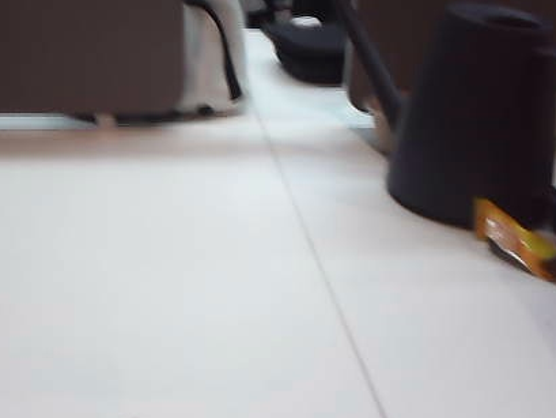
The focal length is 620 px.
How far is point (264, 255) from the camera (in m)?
0.491
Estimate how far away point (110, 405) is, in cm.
34.1
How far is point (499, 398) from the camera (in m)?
0.346
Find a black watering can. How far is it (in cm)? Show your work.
Pixel: (475, 123)
Opposite edges: (388, 188), (474, 3)
Apparent span = sqrt((474 - 388)**2 + (188 - 3)**2) = 204 px
Actual span ~ 17.7 cm
Distance from the camera = focal length * actual span / apparent span = 620 * 17.7 / 204 = 53.8 cm
